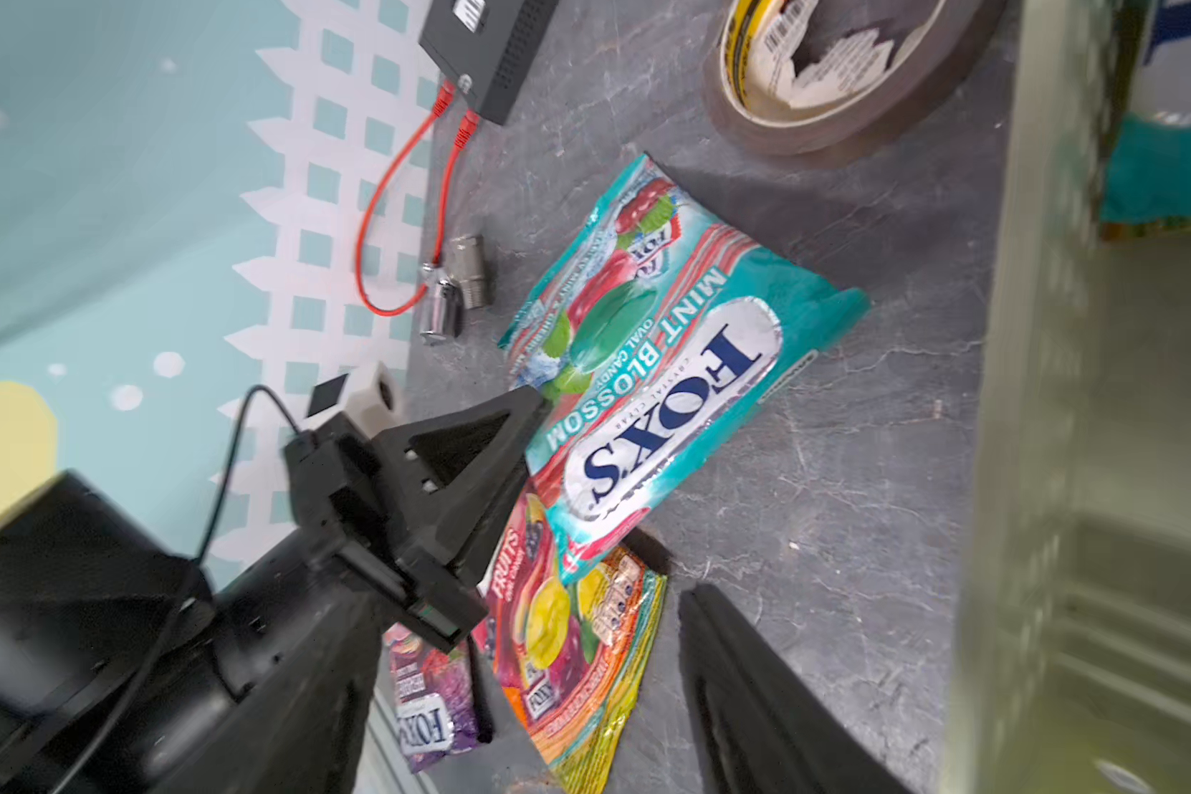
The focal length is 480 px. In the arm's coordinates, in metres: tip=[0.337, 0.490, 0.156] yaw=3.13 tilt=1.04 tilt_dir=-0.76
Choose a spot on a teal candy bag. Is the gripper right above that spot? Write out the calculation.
Teal candy bag: at (668, 322)
Going straight down, the gripper lands at: (826, 541)
Offset right in the picture ≈ -0.034 m
Offset up in the picture ≈ 0.080 m
Picture right, in the arm's axes = (cos(yaw), sin(yaw)) = (cos(3.13), sin(3.13)) = (-1.000, 0.012)
Picture up, in the arm's axes = (-sin(yaw), cos(yaw)) = (-0.012, -1.000)
Move = offset right * picture right + offset up * picture up = -0.034 * (-1.000, 0.012) + 0.080 * (-0.012, -1.000) = (0.033, -0.080) m
Target = tip + move = (0.337, 0.490) + (0.033, -0.080) = (0.370, 0.410) m
Distance to move = sqrt(0.033^2 + (-0.080)^2) = 0.087 m
Lined up (within 0.02 m)? 0.087 >= 0.02, so no
